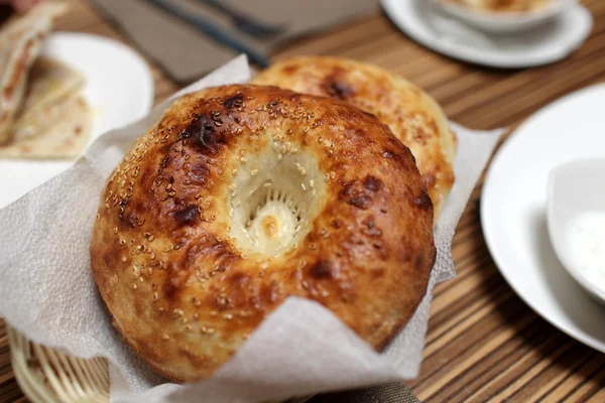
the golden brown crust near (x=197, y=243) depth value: 45 centimeters
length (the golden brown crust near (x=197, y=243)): 18 centimeters
